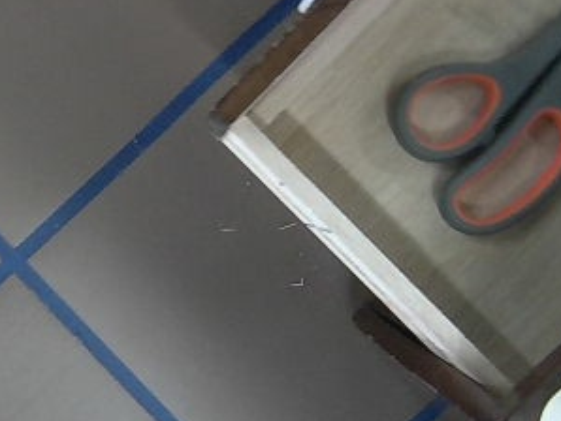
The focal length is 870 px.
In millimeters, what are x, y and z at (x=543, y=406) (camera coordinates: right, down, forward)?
(101, 76, 351)

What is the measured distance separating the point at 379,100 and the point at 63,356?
239 mm

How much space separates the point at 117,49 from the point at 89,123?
0.148ft

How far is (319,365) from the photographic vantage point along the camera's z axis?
0.52m

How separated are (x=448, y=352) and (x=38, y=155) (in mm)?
250

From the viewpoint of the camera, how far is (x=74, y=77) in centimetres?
49.1

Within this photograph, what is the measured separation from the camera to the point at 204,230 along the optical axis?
0.51 meters

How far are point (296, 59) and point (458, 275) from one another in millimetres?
126

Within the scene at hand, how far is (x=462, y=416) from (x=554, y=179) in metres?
0.19

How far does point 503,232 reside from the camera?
409 millimetres

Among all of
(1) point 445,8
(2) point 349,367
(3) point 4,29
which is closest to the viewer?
(1) point 445,8

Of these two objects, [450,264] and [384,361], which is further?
[384,361]

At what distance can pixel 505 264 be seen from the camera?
41.1cm

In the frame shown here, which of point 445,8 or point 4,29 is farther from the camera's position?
point 4,29

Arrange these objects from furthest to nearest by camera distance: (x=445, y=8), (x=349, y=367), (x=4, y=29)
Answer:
(x=349, y=367) → (x=4, y=29) → (x=445, y=8)

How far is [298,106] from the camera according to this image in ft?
1.28

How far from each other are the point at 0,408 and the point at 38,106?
178 millimetres

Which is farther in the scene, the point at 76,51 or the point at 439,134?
the point at 76,51

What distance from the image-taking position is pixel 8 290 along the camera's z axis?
490mm

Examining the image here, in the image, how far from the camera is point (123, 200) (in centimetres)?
49.8

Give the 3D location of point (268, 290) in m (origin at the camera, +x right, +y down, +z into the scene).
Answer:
(-0.007, 0.047, 0.514)

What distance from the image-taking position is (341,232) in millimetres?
371

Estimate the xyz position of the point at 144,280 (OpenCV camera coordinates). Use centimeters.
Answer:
(-7.9, 4.1, 50.2)
